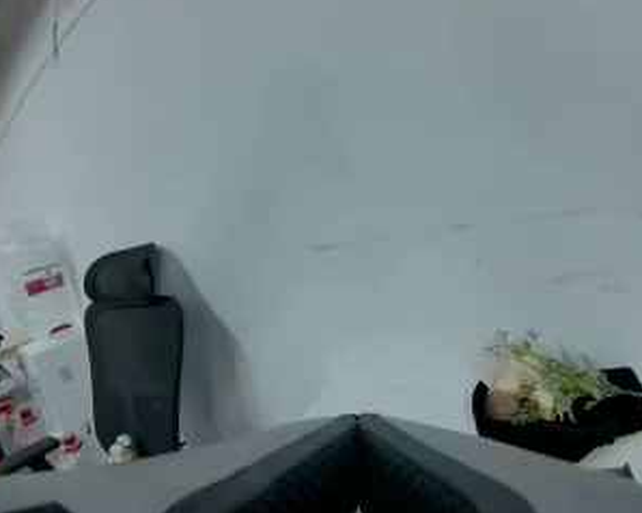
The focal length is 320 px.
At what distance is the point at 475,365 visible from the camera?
1.807 ft

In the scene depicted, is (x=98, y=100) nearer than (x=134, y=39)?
No

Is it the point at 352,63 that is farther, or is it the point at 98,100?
the point at 98,100

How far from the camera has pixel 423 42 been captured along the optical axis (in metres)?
0.499

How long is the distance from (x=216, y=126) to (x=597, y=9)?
821 mm

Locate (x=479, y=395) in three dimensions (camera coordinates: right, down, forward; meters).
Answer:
(0.265, 0.239, 0.486)

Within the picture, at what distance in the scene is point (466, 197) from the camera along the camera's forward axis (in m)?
0.514

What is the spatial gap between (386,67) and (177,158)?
1.956 feet

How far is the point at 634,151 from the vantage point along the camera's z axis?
365 millimetres

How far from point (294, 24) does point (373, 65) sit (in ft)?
0.720

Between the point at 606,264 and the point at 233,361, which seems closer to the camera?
the point at 606,264

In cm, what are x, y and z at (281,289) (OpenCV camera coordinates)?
(-9.1, 7.6, 73.9)

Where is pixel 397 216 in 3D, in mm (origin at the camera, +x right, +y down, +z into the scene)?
(140, -74, 580)

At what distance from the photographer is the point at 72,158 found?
1177mm

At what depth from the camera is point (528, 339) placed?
1.520 ft

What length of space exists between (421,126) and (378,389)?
529 mm

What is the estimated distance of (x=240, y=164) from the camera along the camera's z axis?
73.7 centimetres

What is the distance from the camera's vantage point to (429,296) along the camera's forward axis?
0.574m

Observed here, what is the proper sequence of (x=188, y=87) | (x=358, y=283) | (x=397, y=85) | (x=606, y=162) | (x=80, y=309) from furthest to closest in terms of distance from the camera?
(x=80, y=309), (x=188, y=87), (x=358, y=283), (x=397, y=85), (x=606, y=162)

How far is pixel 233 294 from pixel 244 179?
0.286 m

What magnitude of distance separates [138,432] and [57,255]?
977 millimetres

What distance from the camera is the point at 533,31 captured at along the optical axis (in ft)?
1.334

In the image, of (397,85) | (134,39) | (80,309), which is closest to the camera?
(397,85)
